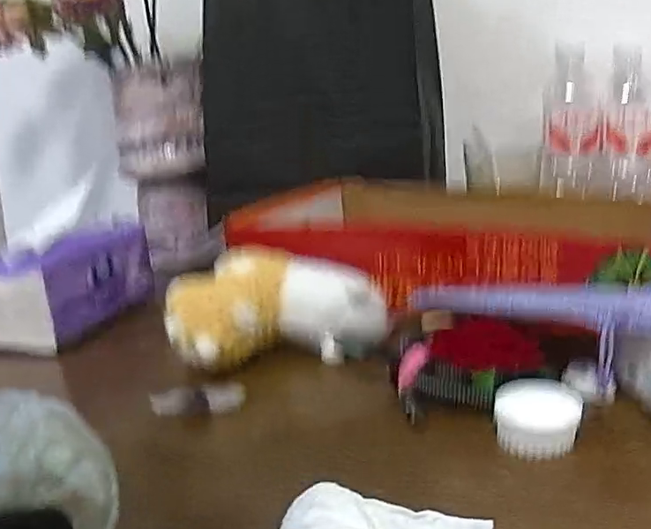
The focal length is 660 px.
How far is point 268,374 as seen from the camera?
38.7cm

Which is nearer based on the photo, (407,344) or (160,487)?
(160,487)

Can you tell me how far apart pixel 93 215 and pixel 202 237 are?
0.286m

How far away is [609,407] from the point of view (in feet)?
1.023

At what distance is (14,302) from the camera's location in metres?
0.464

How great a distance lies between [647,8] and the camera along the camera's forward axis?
2.056ft

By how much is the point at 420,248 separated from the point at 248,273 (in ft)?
0.370

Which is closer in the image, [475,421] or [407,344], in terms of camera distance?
[475,421]

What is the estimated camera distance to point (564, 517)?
22.6cm

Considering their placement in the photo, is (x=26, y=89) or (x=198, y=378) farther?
(x=26, y=89)

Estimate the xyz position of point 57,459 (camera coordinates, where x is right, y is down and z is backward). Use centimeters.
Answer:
(-8.2, 5.5, -18.0)

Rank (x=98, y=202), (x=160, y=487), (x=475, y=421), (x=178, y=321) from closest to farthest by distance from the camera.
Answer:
1. (x=160, y=487)
2. (x=475, y=421)
3. (x=178, y=321)
4. (x=98, y=202)

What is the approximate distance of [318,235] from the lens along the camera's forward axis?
456 millimetres

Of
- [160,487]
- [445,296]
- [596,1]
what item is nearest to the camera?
[160,487]

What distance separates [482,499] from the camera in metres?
0.243

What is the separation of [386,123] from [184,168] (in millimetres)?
257

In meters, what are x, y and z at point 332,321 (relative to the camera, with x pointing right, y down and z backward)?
(0.004, 0.034, -0.395)

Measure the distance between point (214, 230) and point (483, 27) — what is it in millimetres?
388

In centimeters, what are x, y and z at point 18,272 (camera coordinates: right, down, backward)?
(-22.8, -0.4, -45.5)

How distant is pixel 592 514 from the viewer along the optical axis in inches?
8.92

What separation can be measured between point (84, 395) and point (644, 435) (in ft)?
1.049

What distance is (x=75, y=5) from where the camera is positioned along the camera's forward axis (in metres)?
0.664

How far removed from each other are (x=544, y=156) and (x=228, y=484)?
1.729ft
